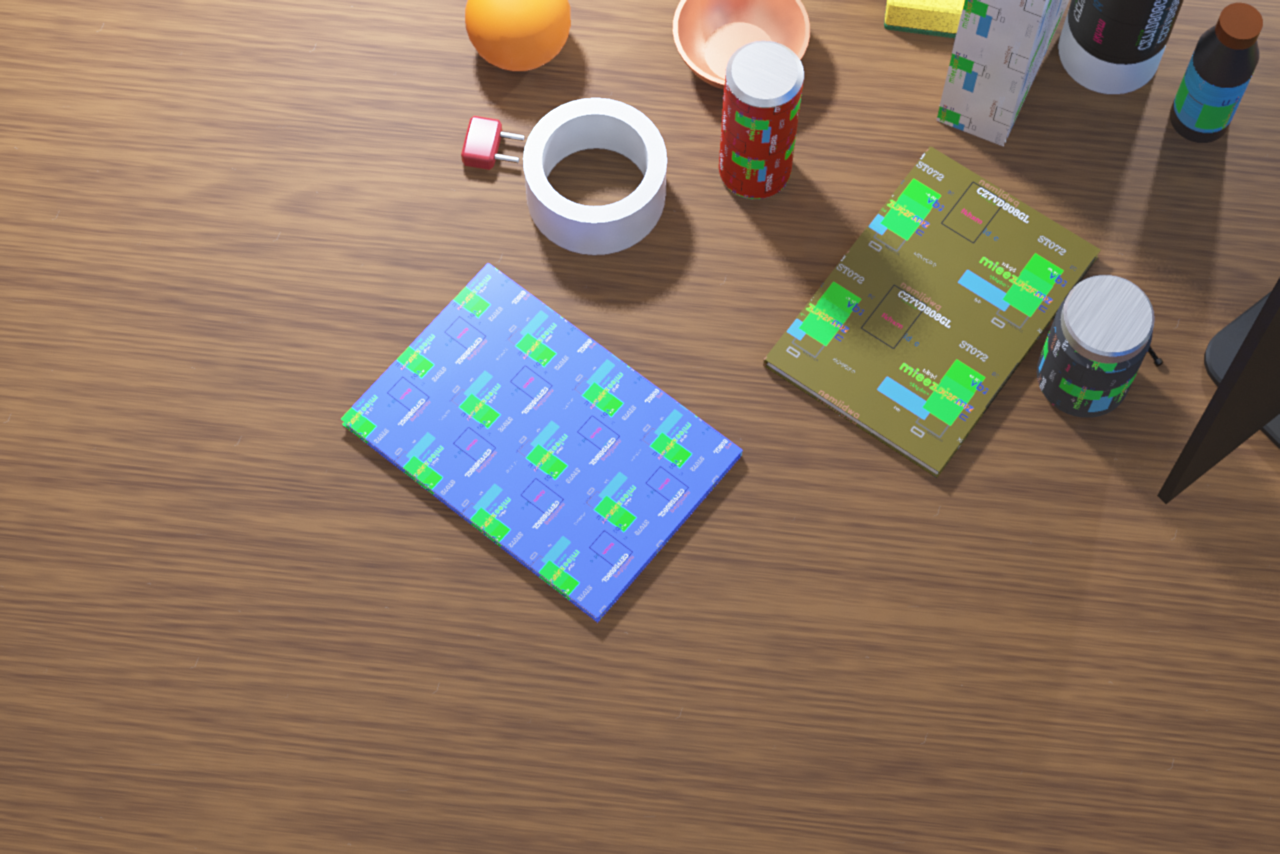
viewer distance to the book @ 932,310: 1.63 metres
depth at the bowl @ 733,28: 1.73 metres
the surface at 89,321 z-depth: 1.63 metres
